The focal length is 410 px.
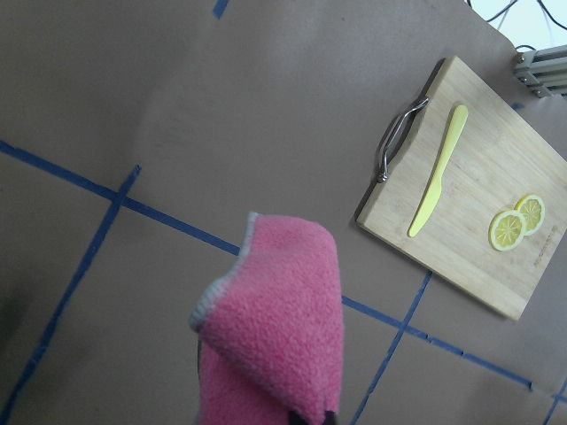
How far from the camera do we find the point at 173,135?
0.415 m

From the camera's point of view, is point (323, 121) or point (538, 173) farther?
point (538, 173)

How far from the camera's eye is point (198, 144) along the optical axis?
16.73 inches

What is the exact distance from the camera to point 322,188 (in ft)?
1.589

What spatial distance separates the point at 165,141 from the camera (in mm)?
413

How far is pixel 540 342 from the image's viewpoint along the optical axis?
2.215 feet

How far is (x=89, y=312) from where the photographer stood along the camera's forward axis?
1.361ft

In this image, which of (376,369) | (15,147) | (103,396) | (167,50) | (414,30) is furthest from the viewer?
(376,369)

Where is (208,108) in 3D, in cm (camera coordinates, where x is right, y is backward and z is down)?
(-7.7, -42.3, -10.9)

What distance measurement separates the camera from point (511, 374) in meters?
0.662

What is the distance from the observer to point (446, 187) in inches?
20.93

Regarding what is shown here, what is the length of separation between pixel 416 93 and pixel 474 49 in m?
0.104

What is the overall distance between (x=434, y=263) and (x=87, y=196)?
0.425 metres

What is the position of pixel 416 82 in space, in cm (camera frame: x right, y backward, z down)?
(16.3, -50.6, -16.2)

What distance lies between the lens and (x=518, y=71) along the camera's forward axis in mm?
549

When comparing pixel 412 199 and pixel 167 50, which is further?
pixel 412 199

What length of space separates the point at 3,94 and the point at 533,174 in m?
0.644

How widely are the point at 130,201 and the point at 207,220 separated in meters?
0.080

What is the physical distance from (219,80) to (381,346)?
39.6 cm

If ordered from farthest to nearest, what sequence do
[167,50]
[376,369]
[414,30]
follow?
[376,369], [414,30], [167,50]

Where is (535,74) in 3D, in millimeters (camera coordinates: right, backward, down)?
(332, -541, -185)

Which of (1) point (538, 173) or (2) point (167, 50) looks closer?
(2) point (167, 50)

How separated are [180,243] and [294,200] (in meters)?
0.136
